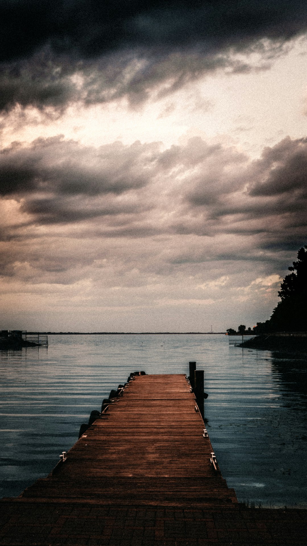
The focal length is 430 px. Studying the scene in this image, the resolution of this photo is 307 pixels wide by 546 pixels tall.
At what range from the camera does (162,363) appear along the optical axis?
61.5 metres

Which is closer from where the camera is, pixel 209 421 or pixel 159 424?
pixel 159 424

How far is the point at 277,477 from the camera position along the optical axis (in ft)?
41.0

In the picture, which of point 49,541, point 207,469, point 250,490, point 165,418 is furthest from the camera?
point 165,418

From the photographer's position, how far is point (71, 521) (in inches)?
212

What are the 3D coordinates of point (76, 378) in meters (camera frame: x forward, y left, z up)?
(39.75, 7.15, -9.73)

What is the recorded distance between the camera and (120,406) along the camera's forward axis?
54.3 ft

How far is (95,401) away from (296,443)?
46.7 feet

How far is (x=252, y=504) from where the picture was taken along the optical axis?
31.9ft

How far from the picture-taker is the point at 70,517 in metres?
5.50

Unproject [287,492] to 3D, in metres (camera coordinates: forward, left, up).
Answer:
(11.35, -3.55, -5.81)

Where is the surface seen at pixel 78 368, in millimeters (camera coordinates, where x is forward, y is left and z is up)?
(49875, 8771, -11150)

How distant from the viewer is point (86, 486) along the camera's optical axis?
744 cm

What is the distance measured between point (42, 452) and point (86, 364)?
41.8 m

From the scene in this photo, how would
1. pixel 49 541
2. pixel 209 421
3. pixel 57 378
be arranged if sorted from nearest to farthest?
1. pixel 49 541
2. pixel 209 421
3. pixel 57 378

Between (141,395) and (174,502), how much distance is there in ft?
44.5

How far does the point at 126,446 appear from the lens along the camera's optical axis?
10406 millimetres

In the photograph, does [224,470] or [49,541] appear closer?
[49,541]

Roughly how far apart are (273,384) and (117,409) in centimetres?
2338

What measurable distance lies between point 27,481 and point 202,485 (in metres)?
6.93

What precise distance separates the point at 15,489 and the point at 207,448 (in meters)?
5.57

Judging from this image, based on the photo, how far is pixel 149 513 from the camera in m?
5.68

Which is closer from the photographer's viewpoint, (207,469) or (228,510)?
(228,510)
